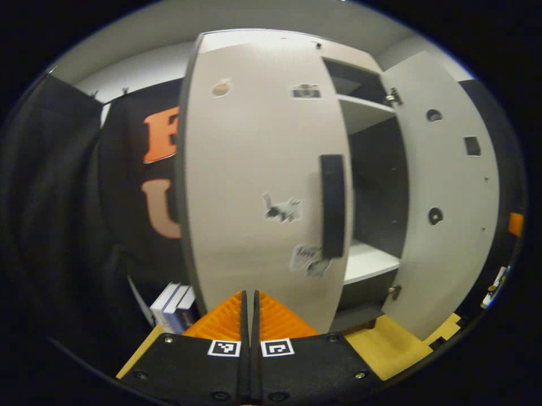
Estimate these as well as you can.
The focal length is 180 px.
[INFO] closest to lens, the spot at [251, 192] or the spot at [152, 131]: The spot at [251, 192].
[INFO] distance from camera to the spot at [206, 82]: 9.1 inches.
[INFO] the spot at [289, 96] camera range: 9.8 inches.
[INFO] camera range to the spot at [168, 322]: 11.2 inches.
